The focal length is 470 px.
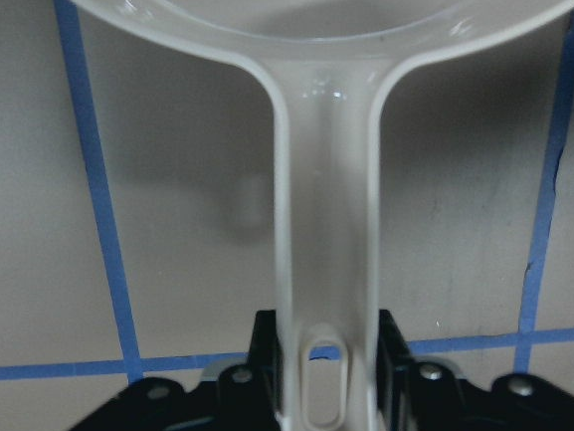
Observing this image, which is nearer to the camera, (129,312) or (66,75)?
(66,75)

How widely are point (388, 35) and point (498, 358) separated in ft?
0.692

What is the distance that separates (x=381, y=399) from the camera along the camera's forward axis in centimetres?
13.7

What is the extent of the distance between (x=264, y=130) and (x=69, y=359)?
0.576 feet

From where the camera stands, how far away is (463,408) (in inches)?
3.55

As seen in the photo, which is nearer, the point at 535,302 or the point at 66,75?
the point at 66,75

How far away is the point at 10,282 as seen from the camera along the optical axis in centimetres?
25.3

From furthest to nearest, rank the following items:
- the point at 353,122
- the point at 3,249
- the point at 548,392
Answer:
1. the point at 3,249
2. the point at 353,122
3. the point at 548,392

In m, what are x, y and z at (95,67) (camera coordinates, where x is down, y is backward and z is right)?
(-0.069, -0.218, -0.089)

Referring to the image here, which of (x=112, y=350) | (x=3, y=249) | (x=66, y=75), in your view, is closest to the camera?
(x=66, y=75)

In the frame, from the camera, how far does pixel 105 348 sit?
0.269 metres

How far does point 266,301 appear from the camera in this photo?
26.4cm

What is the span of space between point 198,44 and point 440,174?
151 millimetres

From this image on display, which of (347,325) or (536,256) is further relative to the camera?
(536,256)

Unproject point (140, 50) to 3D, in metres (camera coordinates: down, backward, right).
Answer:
(-0.076, -0.216, -0.068)

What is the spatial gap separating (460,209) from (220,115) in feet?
0.447

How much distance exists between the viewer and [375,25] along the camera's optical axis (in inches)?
7.63

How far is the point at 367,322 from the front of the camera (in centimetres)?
14.4

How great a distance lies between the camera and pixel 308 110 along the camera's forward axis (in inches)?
5.93

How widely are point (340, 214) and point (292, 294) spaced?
0.031 m

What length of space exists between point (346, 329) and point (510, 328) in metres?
0.170

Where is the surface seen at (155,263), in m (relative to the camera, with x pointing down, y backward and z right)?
(0.026, -0.253, -0.071)

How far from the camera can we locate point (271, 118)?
22.9 cm
